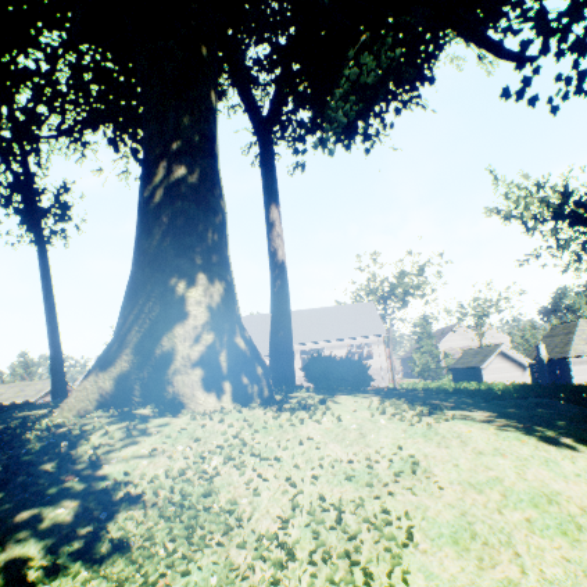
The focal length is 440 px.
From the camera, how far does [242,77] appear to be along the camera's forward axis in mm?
16419

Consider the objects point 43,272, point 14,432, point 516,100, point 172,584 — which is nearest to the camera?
point 172,584

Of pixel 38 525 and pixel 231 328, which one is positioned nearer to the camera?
pixel 38 525

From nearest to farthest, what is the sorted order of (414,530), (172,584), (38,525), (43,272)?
(172,584), (414,530), (38,525), (43,272)

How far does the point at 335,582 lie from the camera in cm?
372

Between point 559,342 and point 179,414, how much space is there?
60588 mm

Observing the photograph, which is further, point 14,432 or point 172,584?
point 14,432

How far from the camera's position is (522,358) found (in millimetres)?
51714

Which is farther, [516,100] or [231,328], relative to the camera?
[516,100]

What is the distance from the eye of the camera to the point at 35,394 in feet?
151

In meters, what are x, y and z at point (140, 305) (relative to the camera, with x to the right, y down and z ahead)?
(-3.20, 0.29, 9.10)

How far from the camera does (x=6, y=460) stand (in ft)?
23.3

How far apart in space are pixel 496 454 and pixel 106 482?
5567mm

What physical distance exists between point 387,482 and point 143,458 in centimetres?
358

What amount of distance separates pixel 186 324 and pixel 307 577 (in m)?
5.71

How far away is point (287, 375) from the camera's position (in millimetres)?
13853

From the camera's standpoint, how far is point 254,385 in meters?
9.39

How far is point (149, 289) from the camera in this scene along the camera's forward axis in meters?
9.02

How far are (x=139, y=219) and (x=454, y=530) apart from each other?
8.12 meters

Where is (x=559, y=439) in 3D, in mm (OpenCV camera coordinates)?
(4335, 2409, 7313)

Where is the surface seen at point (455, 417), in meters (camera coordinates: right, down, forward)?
(3.03, 2.35, 8.35)

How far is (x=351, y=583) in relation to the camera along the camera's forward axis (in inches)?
148

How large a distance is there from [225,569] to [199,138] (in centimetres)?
836
